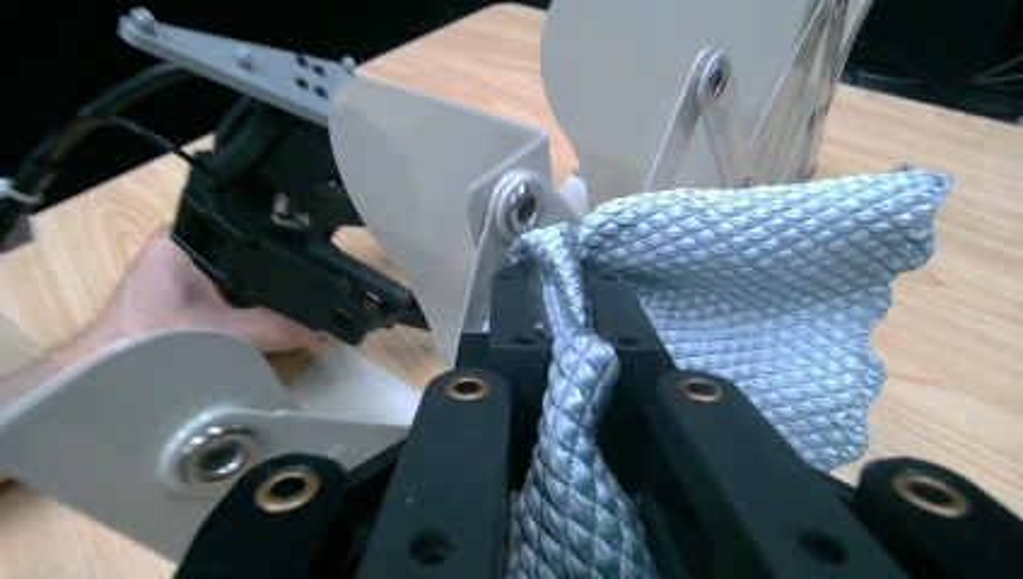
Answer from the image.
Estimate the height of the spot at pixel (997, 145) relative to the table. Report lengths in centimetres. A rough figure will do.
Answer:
Approximately 0 cm
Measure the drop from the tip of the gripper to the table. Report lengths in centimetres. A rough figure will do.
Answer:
Approximately 12 cm
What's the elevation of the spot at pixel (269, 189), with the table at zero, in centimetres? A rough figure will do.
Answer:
Approximately 10 cm
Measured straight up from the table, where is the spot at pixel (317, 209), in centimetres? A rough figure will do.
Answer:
Approximately 8 cm
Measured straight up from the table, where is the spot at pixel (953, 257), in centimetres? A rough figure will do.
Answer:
Approximately 0 cm
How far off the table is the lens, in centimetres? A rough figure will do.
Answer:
Approximately 21 cm
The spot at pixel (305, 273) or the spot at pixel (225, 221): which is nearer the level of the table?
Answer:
The spot at pixel (305, 273)
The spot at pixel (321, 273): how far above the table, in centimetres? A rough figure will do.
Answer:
Approximately 7 cm
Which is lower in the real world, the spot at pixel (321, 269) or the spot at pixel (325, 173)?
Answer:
The spot at pixel (321, 269)
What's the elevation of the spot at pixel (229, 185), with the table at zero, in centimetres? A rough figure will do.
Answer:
Approximately 10 cm
